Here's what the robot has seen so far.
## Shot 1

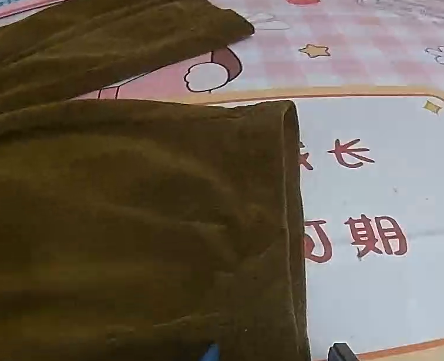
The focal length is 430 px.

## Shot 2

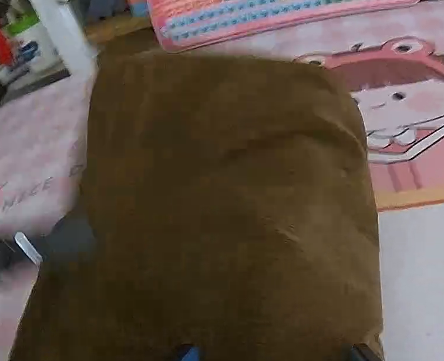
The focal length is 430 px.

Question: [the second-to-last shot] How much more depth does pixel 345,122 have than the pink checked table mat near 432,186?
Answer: around 4.5 cm

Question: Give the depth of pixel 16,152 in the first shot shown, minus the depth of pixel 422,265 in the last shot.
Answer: 4.8 cm

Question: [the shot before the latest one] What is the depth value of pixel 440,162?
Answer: around 24.2 cm

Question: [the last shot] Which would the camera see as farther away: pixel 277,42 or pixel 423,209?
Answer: pixel 277,42

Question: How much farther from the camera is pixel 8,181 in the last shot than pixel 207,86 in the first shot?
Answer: 12.6 cm

